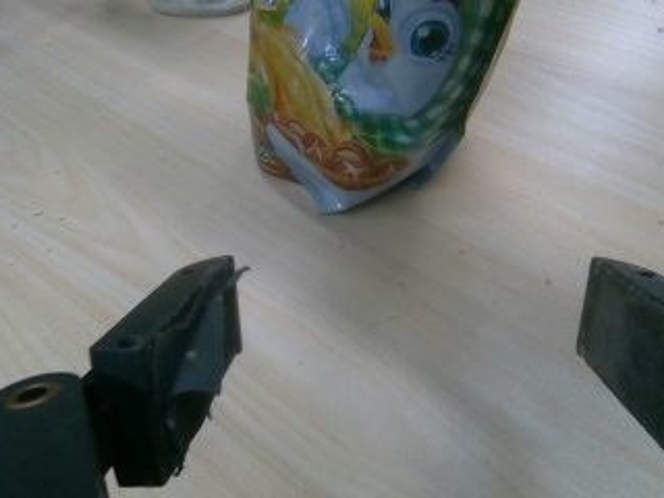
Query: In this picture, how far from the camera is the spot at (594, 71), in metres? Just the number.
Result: 0.21
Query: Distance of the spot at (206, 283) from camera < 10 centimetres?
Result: yes
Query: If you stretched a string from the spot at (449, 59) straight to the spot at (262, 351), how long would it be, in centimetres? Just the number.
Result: 10
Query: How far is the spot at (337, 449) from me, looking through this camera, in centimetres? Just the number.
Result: 13
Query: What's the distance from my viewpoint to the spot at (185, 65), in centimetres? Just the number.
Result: 25
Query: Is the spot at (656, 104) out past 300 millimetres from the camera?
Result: no
